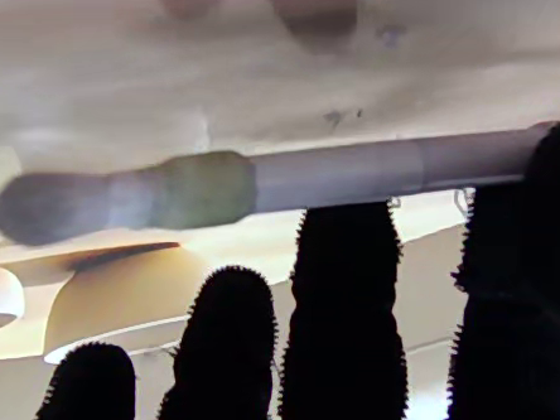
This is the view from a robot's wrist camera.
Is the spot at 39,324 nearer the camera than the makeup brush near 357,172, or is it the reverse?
The makeup brush near 357,172.
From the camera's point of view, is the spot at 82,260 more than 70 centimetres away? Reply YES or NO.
NO.
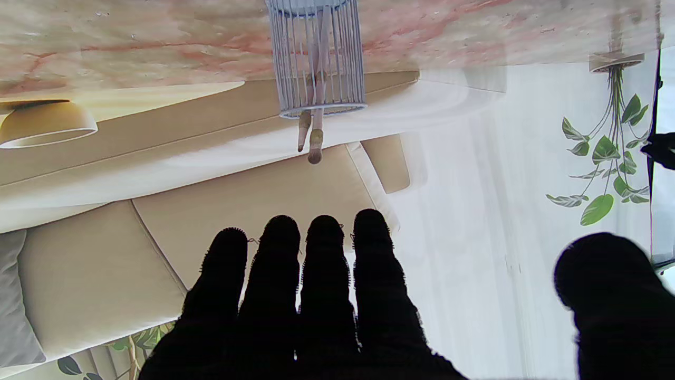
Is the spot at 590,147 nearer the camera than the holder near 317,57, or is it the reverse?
The holder near 317,57.
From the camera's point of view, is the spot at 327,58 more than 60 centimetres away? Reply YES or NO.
NO.
